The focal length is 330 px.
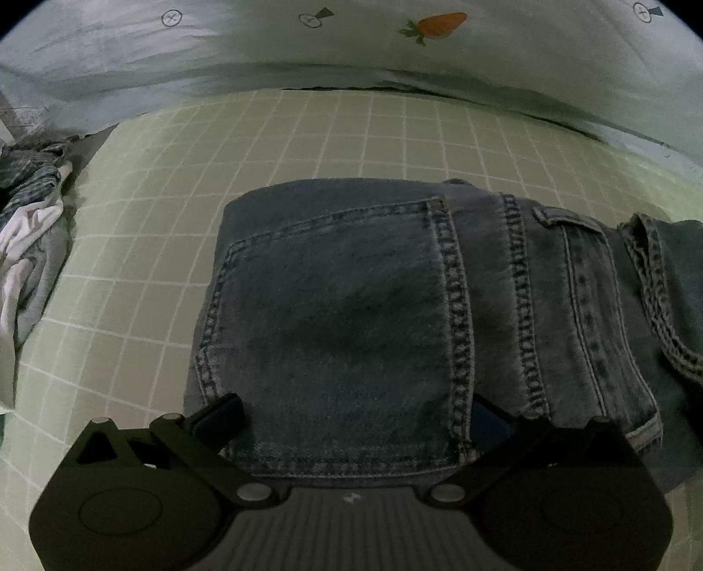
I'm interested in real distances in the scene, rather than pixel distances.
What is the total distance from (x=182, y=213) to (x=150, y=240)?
37 millimetres

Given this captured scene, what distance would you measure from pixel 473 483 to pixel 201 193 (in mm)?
296

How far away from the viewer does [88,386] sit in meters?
0.179

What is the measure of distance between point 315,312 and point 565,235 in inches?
6.14

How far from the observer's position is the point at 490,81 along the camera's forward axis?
11.16 inches

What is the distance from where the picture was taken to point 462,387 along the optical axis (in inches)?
5.21

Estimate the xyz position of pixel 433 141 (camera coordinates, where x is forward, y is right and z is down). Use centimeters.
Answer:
(28.4, 8.2, -17.4)

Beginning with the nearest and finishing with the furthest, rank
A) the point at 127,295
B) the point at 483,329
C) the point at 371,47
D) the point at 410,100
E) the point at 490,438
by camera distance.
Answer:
the point at 490,438
the point at 483,329
the point at 127,295
the point at 371,47
the point at 410,100

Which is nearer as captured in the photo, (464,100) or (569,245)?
(569,245)

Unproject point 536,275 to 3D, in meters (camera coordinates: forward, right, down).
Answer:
(0.160, 0.102, -0.023)

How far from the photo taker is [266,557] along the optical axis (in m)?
0.042

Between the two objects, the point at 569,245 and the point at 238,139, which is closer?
the point at 569,245

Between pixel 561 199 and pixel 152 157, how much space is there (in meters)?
0.440

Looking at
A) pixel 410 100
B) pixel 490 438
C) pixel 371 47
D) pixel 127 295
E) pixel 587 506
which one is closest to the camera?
pixel 587 506

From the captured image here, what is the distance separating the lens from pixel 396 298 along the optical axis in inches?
5.91

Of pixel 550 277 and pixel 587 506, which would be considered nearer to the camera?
pixel 587 506

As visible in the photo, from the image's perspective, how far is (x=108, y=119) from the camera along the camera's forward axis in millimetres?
367

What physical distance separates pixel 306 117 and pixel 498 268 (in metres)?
0.275

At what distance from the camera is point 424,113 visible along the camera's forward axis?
1.014 feet

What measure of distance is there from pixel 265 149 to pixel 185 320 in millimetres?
187

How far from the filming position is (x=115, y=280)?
0.720 feet

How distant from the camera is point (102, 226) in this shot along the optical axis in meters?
0.250

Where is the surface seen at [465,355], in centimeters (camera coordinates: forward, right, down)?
(13.8, 5.0, 1.7)
